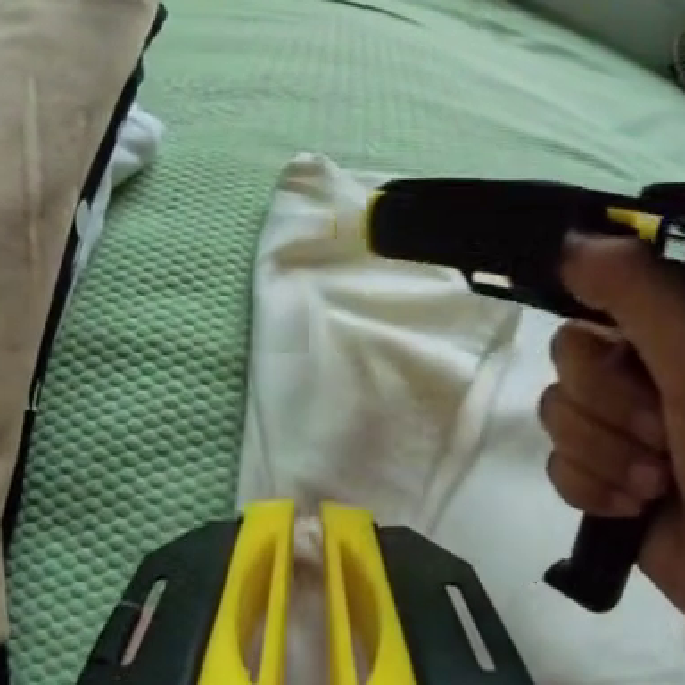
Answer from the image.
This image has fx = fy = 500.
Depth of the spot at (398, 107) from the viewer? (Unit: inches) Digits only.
17.4

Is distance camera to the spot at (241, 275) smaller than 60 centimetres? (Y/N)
Y

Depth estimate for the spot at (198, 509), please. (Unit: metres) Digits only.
0.195

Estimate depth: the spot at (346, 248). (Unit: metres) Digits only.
0.279

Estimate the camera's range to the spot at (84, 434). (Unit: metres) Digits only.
0.202

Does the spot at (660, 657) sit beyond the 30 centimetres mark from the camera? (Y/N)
N

